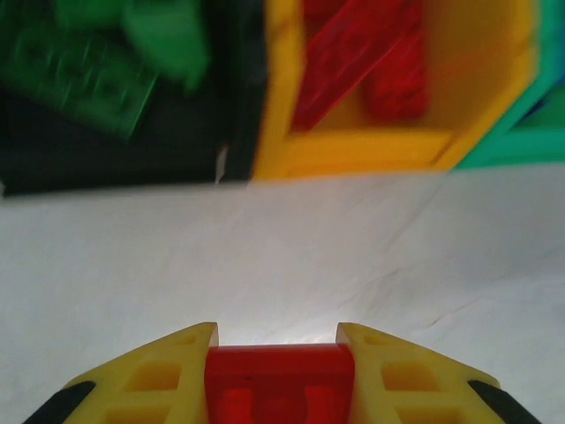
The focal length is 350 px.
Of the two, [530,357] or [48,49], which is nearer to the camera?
[48,49]

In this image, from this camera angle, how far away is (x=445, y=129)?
0.191 m

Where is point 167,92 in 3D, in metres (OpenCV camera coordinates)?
(-0.058, -0.063, 0.181)

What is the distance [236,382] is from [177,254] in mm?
136

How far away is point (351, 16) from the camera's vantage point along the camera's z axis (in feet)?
0.594

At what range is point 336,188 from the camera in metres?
0.219

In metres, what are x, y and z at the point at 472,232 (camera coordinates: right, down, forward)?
(0.144, 0.015, 0.254)

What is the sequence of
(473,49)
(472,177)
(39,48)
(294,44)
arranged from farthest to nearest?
(472,177), (473,49), (39,48), (294,44)

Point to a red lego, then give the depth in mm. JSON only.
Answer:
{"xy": [278, 384], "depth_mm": 69}

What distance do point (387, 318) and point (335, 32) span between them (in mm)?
184

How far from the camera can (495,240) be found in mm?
261

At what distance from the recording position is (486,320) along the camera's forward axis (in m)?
0.267

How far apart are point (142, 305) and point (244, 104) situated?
0.422 ft

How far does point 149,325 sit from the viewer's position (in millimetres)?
195

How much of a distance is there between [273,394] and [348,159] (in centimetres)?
12.7

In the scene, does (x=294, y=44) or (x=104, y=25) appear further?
(x=104, y=25)

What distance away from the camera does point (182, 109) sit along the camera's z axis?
18.5cm

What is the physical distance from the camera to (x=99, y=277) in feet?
0.605
